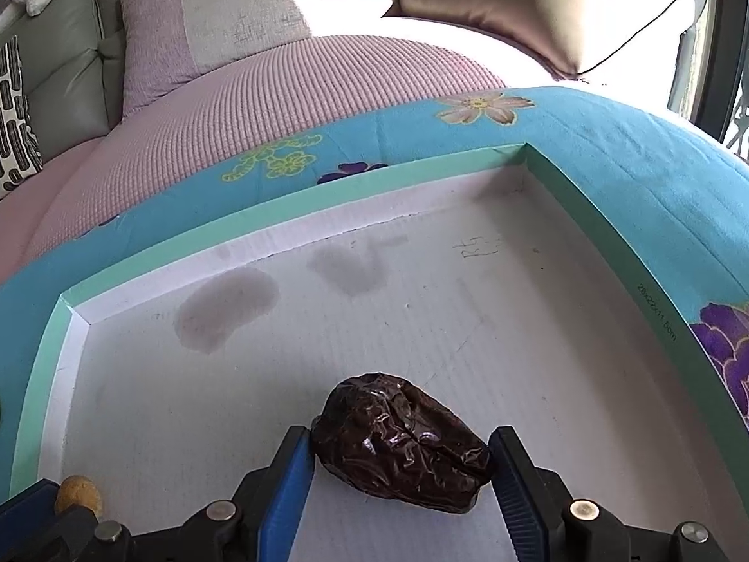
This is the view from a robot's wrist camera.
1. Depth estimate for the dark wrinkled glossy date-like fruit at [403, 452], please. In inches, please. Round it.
4
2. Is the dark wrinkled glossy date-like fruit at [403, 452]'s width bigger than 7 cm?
No.
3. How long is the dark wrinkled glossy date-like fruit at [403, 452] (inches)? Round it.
2
